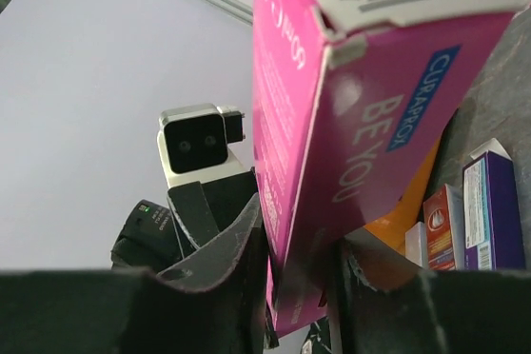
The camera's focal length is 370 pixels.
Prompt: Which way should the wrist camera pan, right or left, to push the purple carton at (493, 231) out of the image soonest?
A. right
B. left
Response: B.

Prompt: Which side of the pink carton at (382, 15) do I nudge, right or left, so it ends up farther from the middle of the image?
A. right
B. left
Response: B.

